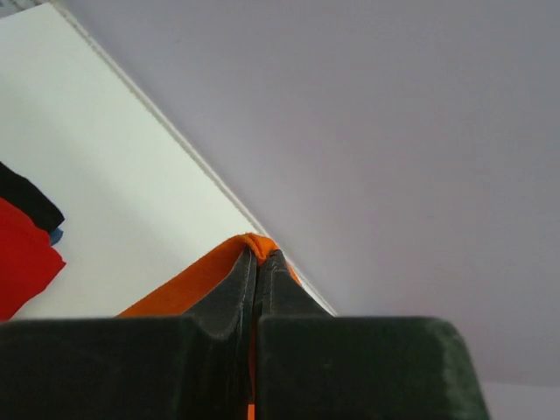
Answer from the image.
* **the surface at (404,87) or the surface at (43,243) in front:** surface at (43,243)
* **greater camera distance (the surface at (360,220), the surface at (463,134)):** surface at (360,220)
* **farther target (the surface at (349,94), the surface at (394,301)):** surface at (394,301)
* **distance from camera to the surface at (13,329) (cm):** 3
